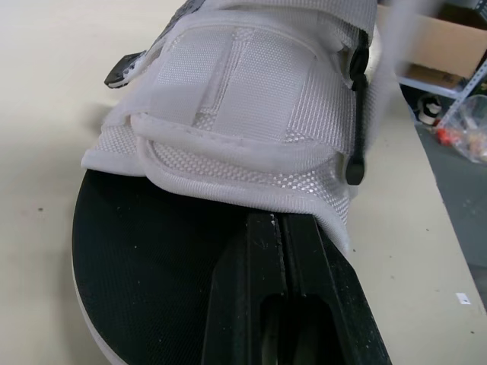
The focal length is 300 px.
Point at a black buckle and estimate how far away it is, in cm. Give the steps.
Pixel: (355, 166)
Endpoints: (354, 185), (360, 31)
Size in the image = sqrt((360 - 354)^2 + (185 - 31)^2) = 154 px
Actual size: about 5.3 cm
Distance from the camera = focal length * actual size / size in the image = 300 * 5.3 / 154 = 10.3 cm
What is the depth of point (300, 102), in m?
0.10
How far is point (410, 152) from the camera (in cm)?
17.6
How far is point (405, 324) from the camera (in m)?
0.11
